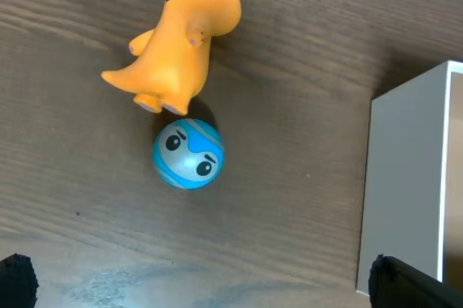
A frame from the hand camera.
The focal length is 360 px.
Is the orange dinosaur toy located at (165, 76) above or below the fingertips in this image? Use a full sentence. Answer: The orange dinosaur toy located at (165, 76) appears above the fingertips in the image.
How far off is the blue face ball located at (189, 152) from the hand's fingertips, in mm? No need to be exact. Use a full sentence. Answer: The blue face ball located at (189, 152) lies roughly 178 millimeters from the fingertips.
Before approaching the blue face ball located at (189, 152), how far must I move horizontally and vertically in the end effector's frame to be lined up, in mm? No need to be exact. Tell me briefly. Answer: Move the gripper 6 millimeters left and 49 millimeters down.
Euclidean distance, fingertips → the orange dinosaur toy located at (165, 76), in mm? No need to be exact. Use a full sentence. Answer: Measured from the fingertips, the orange dinosaur toy located at (165, 76) is 209 millimeters away.
